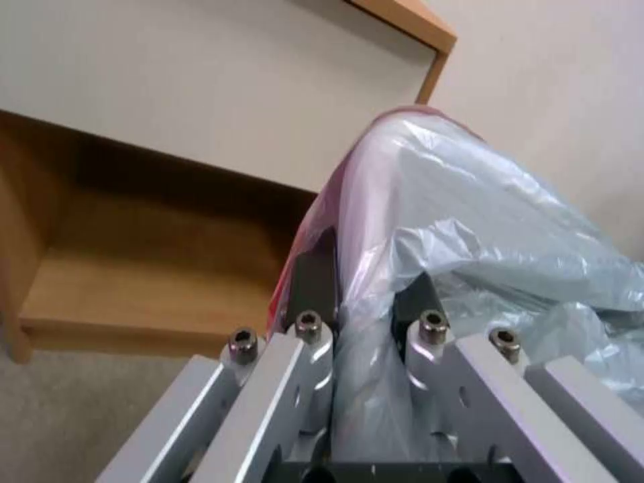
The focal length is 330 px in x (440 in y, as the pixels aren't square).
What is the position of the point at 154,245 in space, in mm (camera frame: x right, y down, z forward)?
(-268, 4, 523)

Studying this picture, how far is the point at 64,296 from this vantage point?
1.386ft

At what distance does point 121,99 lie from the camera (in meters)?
0.283

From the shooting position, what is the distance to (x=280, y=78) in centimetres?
29.3

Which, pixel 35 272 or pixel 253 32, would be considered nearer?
pixel 253 32

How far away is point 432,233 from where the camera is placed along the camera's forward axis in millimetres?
123

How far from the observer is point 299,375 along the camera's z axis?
0.270 ft

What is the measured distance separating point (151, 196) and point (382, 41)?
1.526 feet

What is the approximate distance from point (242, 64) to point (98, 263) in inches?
13.50

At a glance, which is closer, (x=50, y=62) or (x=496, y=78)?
(x=50, y=62)

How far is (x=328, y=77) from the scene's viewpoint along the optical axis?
299 millimetres

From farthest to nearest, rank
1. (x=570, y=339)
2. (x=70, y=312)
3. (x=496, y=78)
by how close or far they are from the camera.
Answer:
(x=496, y=78) → (x=70, y=312) → (x=570, y=339)

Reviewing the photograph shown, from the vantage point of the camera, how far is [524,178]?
0.139 metres

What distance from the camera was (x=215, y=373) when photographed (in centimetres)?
8.0

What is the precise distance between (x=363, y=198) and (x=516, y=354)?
0.059 metres

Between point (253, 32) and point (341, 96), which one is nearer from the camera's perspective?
point (253, 32)

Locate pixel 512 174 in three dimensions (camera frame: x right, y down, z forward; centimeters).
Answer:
(8.0, -2.1, 13.7)

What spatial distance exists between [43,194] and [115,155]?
199mm

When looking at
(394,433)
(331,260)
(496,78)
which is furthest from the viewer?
(496,78)

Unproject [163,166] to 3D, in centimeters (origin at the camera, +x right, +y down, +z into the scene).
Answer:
(-30.7, -10.9, 63.1)

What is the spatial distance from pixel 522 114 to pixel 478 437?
909 millimetres

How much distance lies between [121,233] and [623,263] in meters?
0.579

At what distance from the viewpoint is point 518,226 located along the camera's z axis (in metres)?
0.136
